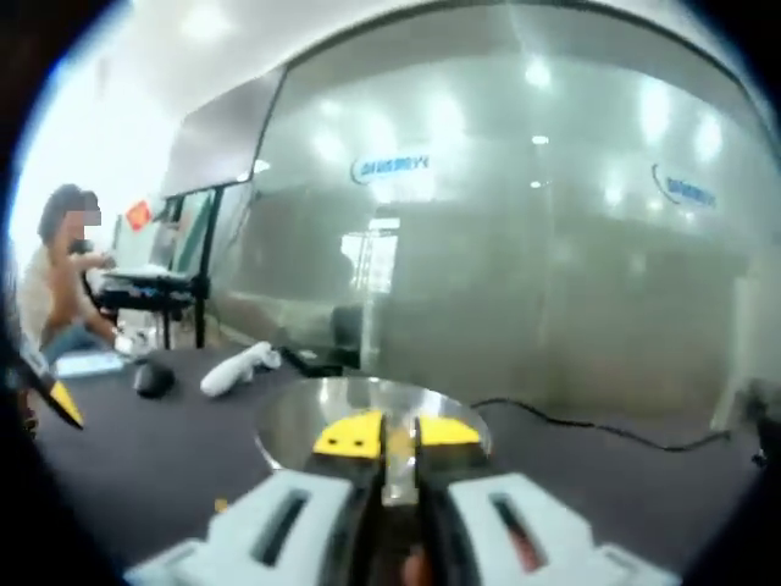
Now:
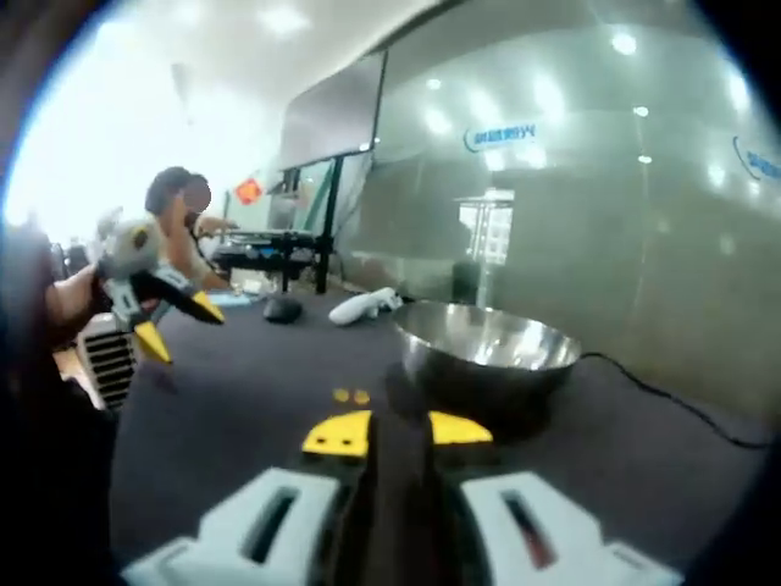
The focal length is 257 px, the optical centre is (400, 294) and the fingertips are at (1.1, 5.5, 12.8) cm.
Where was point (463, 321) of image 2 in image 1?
[343, 404]
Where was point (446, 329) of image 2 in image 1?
[323, 416]
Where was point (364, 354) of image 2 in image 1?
[243, 435]
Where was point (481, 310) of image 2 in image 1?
[366, 378]
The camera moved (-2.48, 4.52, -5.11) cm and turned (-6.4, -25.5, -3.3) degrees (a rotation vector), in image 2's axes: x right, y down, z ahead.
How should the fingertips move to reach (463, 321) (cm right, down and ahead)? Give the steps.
In image 1: (343, 404)
Lens distortion: too large to triangulate
Depth ≈ 33.1 cm
Right of the camera ≈ 8.3 cm
Down from the camera ≈ 3.6 cm
Offset = (right, down, depth) - fingertips = (8.3, 3.6, 33.1) - (1.1, 5.5, 12.8) = (7.2, -1.9, 20.3) cm
Would the fingertips close on that exact spot? no
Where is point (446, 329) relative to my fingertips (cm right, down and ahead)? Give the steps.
In image 1: (323, 416)
Lens distortion: too large to triangulate
Depth ≈ 32.1 cm
Right of the camera = (x - centre x) × depth / focal length = (446 - 400) × 32.1 / 257 = 5.7 cm
Down from the camera = (y - centre y) × depth / focal length = (329 - 294) × 32.1 / 257 = 4.4 cm
Offset = (right, down, depth) - fingertips = (5.7, 4.4, 32.1) - (1.1, 5.5, 12.8) = (4.6, -1.1, 19.3) cm
Would the fingertips close on that exact spot? no
